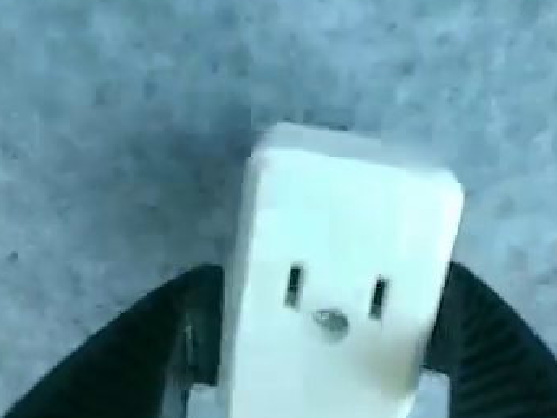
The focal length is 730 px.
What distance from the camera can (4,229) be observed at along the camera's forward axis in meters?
0.133

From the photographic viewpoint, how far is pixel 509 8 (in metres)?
0.111

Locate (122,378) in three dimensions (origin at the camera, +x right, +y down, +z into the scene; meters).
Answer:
(-0.021, 0.023, 0.100)

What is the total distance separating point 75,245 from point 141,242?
0.47 inches

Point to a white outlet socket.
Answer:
(337, 303)

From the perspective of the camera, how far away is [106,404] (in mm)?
96

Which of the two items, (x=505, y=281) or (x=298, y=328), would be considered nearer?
(x=298, y=328)

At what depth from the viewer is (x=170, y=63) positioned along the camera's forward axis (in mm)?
118

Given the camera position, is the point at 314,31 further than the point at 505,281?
No

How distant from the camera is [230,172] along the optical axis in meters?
0.127

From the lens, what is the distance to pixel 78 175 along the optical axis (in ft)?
0.419

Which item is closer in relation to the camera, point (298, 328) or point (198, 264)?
point (298, 328)

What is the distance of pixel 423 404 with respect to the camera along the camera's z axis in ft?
0.498

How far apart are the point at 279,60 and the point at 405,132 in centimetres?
2.5

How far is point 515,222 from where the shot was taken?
129 mm

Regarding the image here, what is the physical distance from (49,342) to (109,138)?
0.149 feet

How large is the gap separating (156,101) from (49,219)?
31 mm

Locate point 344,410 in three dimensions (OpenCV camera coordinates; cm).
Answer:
(1.1, 3.2, 11.9)
